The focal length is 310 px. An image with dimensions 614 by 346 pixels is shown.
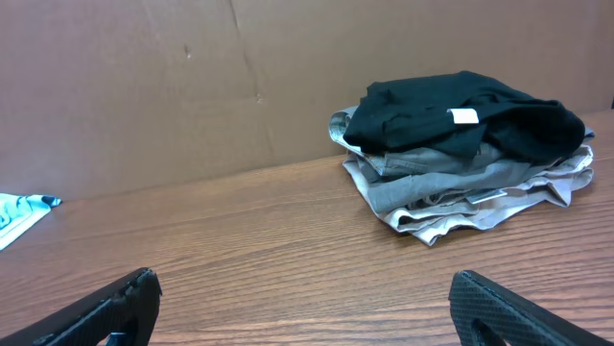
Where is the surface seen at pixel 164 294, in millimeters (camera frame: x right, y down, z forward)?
(-168, 148, 373)

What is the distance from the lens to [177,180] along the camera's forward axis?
2.204 ft

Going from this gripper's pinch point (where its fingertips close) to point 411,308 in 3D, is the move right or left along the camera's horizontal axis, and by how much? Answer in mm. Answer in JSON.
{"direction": "right", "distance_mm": 99}

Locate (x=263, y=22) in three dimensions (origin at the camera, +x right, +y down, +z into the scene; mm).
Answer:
(-71, -257, 536)

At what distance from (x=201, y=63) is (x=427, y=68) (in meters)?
0.413

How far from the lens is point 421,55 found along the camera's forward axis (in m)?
0.560

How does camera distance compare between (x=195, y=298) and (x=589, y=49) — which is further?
(x=589, y=49)

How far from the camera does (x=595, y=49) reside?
55.6cm

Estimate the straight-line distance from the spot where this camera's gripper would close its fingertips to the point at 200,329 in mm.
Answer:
275

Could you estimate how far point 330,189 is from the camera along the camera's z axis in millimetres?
515

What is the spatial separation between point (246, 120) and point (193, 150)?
130 mm

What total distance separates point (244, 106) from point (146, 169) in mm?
260

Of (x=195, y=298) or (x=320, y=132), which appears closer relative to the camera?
(x=195, y=298)

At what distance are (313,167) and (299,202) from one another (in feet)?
0.403

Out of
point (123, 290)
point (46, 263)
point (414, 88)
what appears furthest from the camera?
point (46, 263)

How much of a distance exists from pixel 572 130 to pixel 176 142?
62.6cm

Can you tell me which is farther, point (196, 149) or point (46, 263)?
point (196, 149)

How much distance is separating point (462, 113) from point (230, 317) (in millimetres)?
341

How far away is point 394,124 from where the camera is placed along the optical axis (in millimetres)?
366

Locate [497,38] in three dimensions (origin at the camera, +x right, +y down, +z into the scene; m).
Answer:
(0.343, -0.235, 0.548)

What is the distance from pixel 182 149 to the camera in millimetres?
639

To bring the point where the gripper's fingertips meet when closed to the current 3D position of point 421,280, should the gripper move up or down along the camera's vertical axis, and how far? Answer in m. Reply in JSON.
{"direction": "down", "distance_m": 0.075}

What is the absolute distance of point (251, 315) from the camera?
1.044 ft

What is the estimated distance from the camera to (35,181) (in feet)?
2.238

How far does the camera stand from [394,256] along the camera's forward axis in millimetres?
352

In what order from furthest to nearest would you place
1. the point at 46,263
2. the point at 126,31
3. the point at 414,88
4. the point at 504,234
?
the point at 126,31 > the point at 46,263 > the point at 414,88 > the point at 504,234

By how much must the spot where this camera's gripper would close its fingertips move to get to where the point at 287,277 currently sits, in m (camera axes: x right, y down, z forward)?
(-0.019, 0.086, 0.262)
